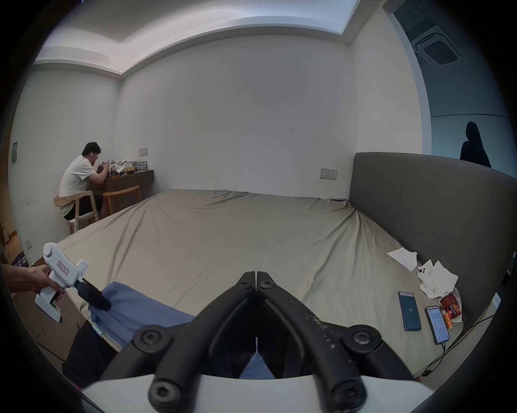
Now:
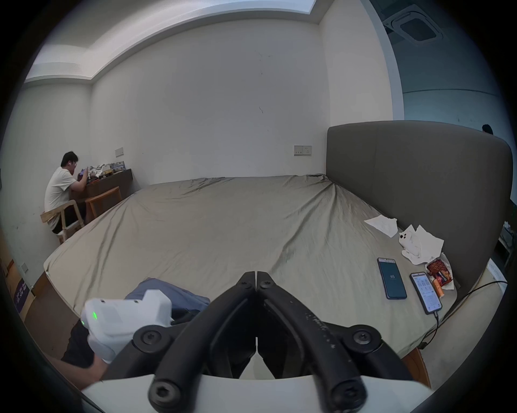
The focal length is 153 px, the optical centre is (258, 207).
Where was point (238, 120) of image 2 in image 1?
[268, 137]
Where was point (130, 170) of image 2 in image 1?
[152, 171]
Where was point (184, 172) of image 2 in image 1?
[207, 181]
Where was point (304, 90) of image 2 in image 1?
[335, 113]
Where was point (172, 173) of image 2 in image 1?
[196, 180]
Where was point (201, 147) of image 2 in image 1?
[227, 159]
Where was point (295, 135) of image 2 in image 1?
[323, 157]
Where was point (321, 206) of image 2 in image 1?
[346, 234]
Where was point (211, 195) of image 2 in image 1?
[236, 210]
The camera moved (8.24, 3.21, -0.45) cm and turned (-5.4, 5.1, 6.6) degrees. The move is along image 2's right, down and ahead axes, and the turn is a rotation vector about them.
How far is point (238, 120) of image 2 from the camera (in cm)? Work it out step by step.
Match in image 1: (268, 137)
Lens distortion: too large to triangulate
Estimated depth ≈ 127.2 cm
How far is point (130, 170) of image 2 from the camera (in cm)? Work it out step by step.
Match in image 1: (152, 171)
Lens distortion: too large to triangulate
Estimated depth ≈ 141.7 cm
